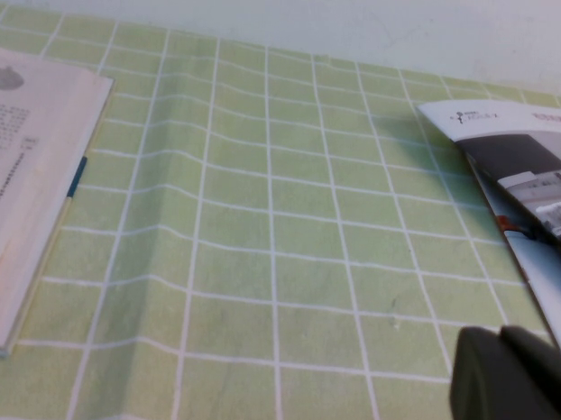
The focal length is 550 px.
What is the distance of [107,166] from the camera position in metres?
0.388

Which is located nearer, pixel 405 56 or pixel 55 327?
pixel 55 327

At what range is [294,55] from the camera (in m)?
0.579

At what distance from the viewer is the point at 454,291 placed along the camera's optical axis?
0.370m

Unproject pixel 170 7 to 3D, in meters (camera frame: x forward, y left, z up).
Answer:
(0.545, 0.108, 0.199)

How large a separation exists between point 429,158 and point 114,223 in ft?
0.920

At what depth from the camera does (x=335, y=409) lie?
0.939 ft

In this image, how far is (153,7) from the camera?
544 millimetres

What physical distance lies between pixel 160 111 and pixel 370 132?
7.32 inches

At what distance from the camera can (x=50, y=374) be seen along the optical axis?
26.8 centimetres

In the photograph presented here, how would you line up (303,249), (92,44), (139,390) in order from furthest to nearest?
(92,44) > (303,249) > (139,390)

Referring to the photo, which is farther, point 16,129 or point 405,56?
point 405,56

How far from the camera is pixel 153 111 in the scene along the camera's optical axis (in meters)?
0.448

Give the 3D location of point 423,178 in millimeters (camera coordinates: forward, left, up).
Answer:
(462, -120, 26)

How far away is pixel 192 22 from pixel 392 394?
1.361 ft

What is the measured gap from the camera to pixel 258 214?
384 mm

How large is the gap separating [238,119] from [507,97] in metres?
0.326
